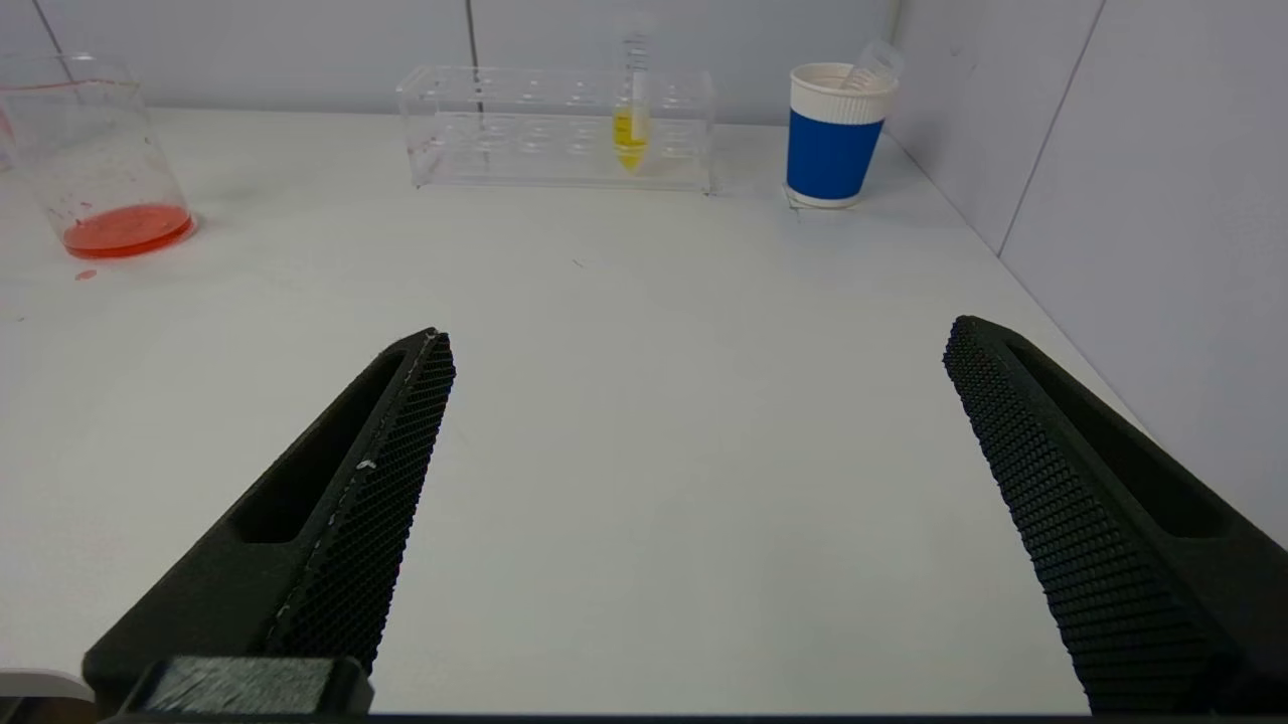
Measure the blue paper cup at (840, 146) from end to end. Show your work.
Physical size ≈ 11.1 cm
Endpoints: (838, 207), (845, 63)
Size in pixels = √((845 − 838)² + (207 − 63)²) = 144 px
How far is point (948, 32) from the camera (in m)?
0.532
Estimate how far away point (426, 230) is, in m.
0.460
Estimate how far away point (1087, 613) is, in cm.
8.4
